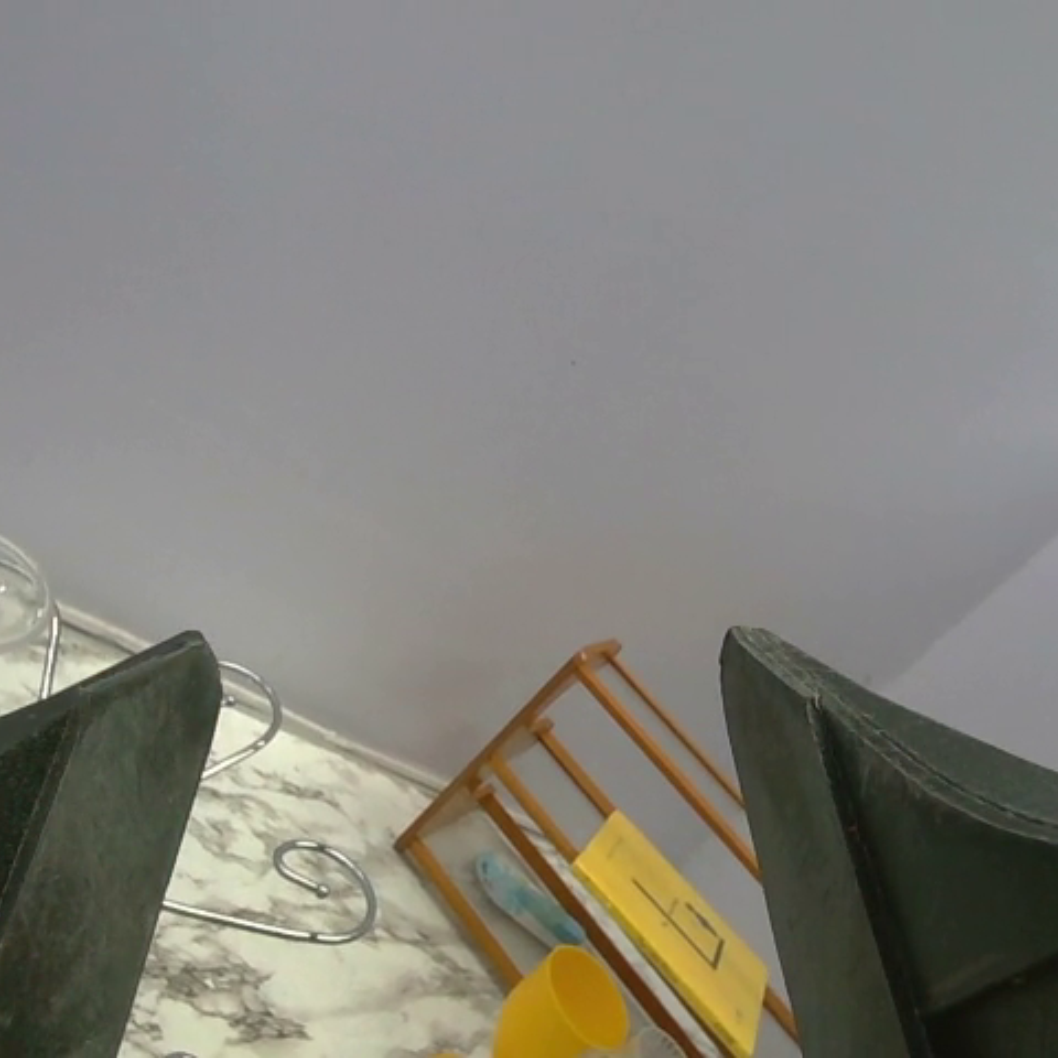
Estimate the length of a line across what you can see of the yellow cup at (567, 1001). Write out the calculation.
Actual size ≈ 9.5 cm
Endpoints: (505, 1001), (622, 1001)
Size in pixels = 622 − 505 = 117 px
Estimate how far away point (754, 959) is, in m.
0.86
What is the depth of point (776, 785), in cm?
12.1
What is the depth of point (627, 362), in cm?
82.0
